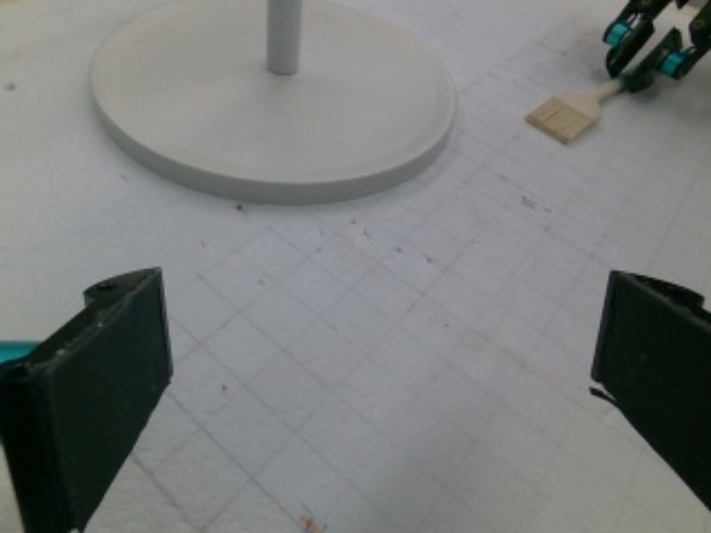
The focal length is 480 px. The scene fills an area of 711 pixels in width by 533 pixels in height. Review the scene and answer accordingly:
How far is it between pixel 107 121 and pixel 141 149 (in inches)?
1.08

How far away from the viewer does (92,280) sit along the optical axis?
0.181m

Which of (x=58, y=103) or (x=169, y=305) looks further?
(x=58, y=103)

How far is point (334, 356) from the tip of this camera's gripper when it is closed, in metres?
0.070

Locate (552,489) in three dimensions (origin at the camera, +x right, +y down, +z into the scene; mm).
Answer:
(64, 73, 160)

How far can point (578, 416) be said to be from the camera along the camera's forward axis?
17.8cm

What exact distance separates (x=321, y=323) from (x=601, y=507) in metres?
0.112

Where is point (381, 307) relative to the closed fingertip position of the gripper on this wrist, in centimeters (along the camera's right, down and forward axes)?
(0.6, 0.9, 8.2)

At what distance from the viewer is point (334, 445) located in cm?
15.7

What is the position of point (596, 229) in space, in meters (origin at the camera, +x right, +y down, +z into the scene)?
(0.121, -0.018, 0.248)

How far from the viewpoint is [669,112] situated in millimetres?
341

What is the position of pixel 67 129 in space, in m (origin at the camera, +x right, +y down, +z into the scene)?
(-0.145, -0.069, 0.234)

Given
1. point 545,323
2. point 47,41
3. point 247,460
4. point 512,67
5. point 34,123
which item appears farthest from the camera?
point 512,67

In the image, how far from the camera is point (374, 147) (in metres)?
0.245

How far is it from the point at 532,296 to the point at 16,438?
0.640 feet

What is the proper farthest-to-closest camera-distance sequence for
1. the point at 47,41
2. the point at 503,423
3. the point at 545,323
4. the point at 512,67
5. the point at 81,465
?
1. the point at 512,67
2. the point at 47,41
3. the point at 545,323
4. the point at 503,423
5. the point at 81,465

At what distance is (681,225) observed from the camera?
0.853 ft

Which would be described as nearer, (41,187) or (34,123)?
(41,187)

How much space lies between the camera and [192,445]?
0.150 m

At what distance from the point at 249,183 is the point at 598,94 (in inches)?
10.09

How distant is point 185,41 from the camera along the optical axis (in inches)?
11.17

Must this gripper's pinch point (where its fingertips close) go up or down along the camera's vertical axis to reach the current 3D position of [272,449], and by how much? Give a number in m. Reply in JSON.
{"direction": "down", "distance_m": 0.051}

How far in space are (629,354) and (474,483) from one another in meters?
0.087

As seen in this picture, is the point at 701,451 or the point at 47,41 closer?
the point at 701,451

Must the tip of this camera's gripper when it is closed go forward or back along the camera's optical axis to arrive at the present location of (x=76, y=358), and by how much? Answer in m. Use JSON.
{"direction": "back", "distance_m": 0.053}

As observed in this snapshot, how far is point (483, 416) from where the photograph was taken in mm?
172

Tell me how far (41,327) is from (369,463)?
124mm
